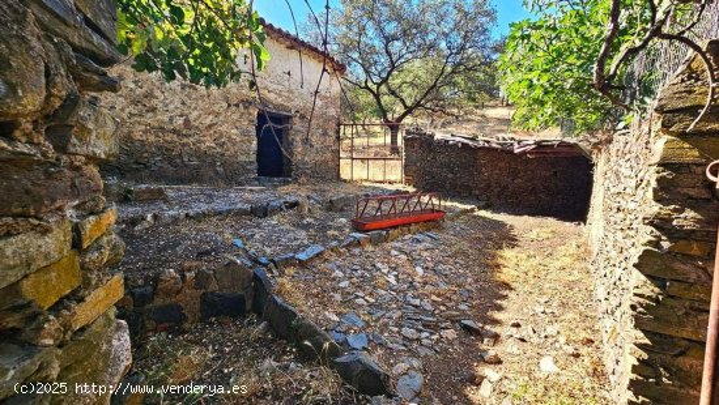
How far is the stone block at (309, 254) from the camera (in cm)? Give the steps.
Edge pixels: (296, 260), (322, 246)
Actual span ≈ 37.6 cm
Span in the image = √((322 - 296)² + (260 - 246)²) = 30 px
Focal length ≈ 360 px
Depth = focal length × actual span / span in the image = 360 × 37.6 / 30 = 451.2 cm
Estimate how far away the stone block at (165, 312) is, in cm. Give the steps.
Edge pixels: (148, 314), (184, 313)
Actual span ≈ 31.9 cm
Span in the image = √((184 - 148)² + (314 - 313)²) = 36 px
Depth = focal length × actual span / span in the image = 360 × 31.9 / 36 = 319.0 cm
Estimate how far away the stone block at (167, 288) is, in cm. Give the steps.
Edge pixels: (167, 269), (167, 303)
Actual span ≈ 30.6 cm
Span in the image = 303 - 269 = 34 px
Depth = focal length × actual span / span in the image = 360 × 30.6 / 34 = 324.0 cm
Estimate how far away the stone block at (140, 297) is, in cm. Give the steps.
Edge pixels: (128, 293), (154, 293)
Actual span ≈ 21.8 cm
Span in the image = 154 - 128 = 26 px
Depth = focal length × actual span / span in the image = 360 × 21.8 / 26 = 301.8 cm
